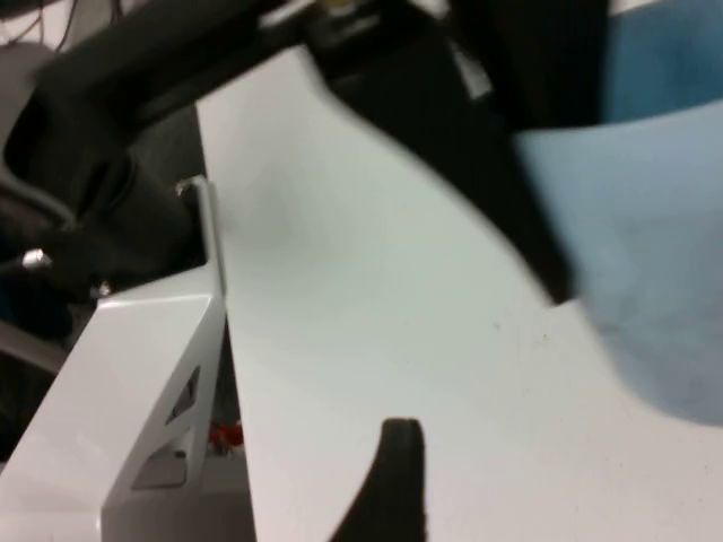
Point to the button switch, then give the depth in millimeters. No button switch in this image.
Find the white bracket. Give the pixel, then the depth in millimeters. (171, 340), 553 mm
